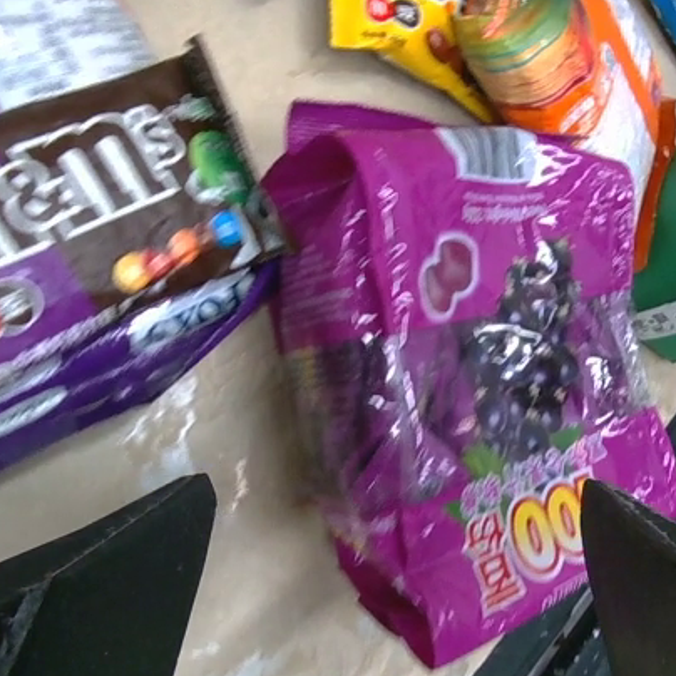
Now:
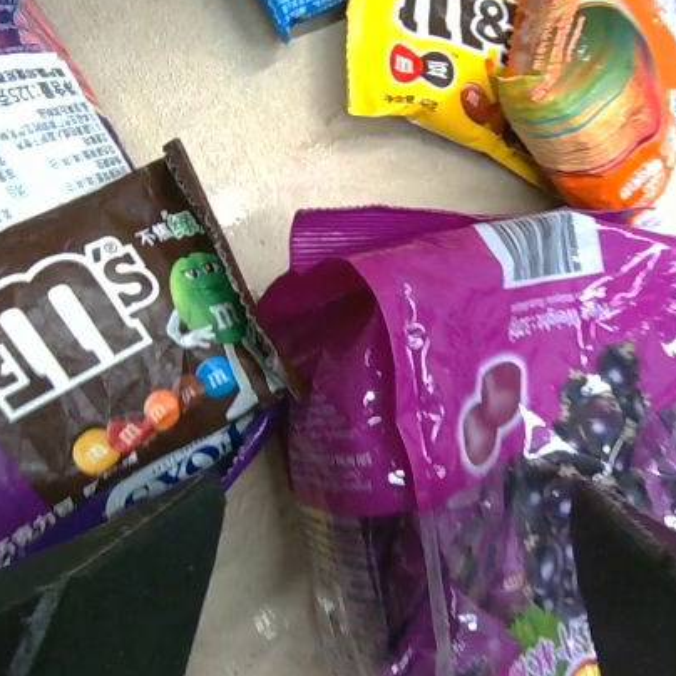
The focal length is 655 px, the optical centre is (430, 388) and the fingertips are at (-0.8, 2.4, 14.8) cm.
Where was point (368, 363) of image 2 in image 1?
[350, 217]
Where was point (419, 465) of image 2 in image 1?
[388, 302]
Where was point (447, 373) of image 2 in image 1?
[412, 233]
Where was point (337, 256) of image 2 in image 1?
[325, 134]
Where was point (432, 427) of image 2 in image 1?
[399, 274]
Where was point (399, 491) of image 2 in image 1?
[372, 330]
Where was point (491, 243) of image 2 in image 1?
[448, 141]
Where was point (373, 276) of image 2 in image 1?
[355, 146]
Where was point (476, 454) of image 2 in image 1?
[434, 301]
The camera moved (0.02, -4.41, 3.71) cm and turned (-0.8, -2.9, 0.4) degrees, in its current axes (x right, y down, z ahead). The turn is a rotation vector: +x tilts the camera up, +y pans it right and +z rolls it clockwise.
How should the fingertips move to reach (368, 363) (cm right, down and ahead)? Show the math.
In image 1: (350, 217)
Lens distortion: small
With the camera's turn undone = (350, 217) rotated by (0.8, 2.9, -0.4) degrees = (382, 209)
Shift in y = 209 - 363 = -154 px
Pixels from centre = 209 - 388 = -179 px
Depth = (focal length * move down - pixels from centre * move ahead) / shift = (655 * (-4.41) - (-179) * 3.71) / (-154) = (-2888.55 - (-664.09)) / (-154) = -2224.46 / (-154) = 14.4 cm
Right of the camera = (x - centre x) * depth / focal length = (368 - 430) * 14.4 / 655 = -1.4 cm
Down from the camera = (y - centre y) * depth / focal length = (363 - 388) * 14.4 / 655 = -0.5 cm
Offset = (right, down, depth) - fingertips = (-1.4, -0.5, 14.4) - (-0.8, 2.4, 14.8) = (-0.6, -2.9, -0.4) cm
Between the fingers? no
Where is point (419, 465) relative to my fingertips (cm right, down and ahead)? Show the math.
In image 1: (388, 302)
Lens distortion: small
With the camera's turn undone = (388, 302) rotated by (0.8, 2.9, -0.4) degrees = (421, 293)
Shift in y = 293 - 465 = -172 px
Pixels from centre = 293 - 388 = -95 px
Depth = (focal length * move down - pixels from centre * move ahead) / shift = (655 * (-4.41) - (-95) * 3.71) / (-172) = (-2888.55 - (-352.45)) / (-172) = -2536.1 / (-172) = 14.7 cm
Right of the camera = (x - centre x) * depth / focal length = (419 - 430) * 14.7 / 655 = -0.2 cm
Down from the camera = (y - centre y) * depth / focal length = (465 - 388) * 14.7 / 655 = 1.7 cm
Offset = (right, down, depth) - fingertips = (-0.2, 1.7, 14.7) - (-0.8, 2.4, 14.8) = (0.6, -0.7, -0.1) cm
Between the fingers? maybe
